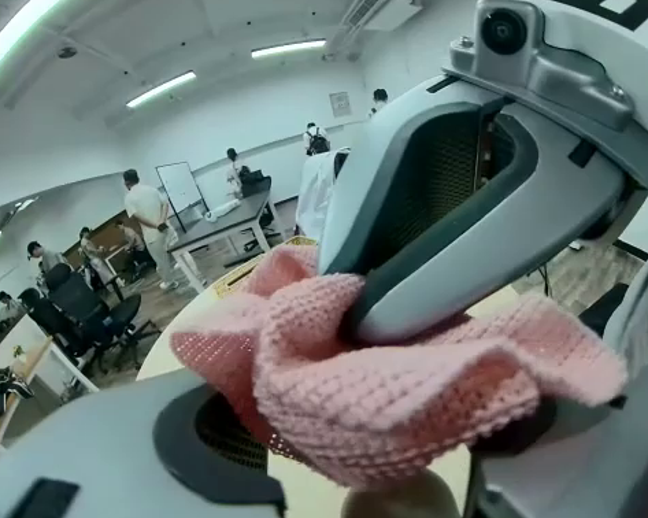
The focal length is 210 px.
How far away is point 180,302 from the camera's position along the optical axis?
2.430 metres

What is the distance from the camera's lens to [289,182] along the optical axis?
4.881 metres

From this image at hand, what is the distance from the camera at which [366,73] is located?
3.810m

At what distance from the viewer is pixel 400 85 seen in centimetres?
308.0

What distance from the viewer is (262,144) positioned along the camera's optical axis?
4.318m

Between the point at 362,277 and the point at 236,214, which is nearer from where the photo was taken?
the point at 362,277

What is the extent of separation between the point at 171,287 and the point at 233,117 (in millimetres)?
3603

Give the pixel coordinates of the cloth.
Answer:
(387, 374)

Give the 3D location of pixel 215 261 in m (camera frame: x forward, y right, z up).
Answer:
(3.248, -1.745, -0.042)

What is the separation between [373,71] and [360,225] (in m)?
5.581

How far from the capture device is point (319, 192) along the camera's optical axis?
97.2cm

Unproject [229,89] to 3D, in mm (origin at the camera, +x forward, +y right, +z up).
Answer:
(3577, -2163, 3546)

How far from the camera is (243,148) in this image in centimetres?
425.1

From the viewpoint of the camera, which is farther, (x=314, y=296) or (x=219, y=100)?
(x=219, y=100)

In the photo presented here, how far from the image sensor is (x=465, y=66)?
0.223 feet

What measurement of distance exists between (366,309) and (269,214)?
3.055 m

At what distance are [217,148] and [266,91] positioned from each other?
165.5cm
